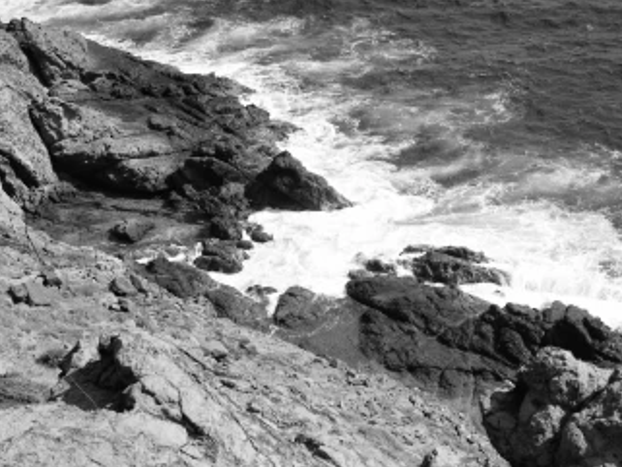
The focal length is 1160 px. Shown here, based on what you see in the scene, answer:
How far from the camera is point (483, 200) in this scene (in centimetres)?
4367

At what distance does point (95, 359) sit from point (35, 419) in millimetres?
3458

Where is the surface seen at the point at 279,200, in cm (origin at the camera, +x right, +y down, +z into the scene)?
(-112, -121, 4254)

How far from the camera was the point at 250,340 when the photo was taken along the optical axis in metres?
31.5

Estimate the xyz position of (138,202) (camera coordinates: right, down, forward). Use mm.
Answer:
(-6288, -1144, 42820)

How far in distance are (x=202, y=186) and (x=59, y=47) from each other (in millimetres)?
10207

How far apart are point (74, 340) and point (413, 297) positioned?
1270 cm

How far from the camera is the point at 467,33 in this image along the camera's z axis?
184 feet

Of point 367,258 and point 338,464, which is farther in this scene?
point 367,258

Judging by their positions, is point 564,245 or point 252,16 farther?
point 252,16

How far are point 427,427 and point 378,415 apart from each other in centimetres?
124

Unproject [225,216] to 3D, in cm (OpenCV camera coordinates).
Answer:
(-300, -62, 4122)

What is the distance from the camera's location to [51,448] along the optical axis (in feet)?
61.5

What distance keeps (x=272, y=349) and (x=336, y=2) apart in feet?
107

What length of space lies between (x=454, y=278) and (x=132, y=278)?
36.8 ft

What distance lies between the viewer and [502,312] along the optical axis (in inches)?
1399

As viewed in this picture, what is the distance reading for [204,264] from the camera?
39.1 meters

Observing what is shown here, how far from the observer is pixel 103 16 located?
59733 mm

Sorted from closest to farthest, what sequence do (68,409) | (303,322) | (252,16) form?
(68,409)
(303,322)
(252,16)

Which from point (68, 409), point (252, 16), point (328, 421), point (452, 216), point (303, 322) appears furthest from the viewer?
point (252, 16)

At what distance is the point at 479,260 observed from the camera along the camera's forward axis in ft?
129

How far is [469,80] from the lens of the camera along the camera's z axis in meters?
52.1
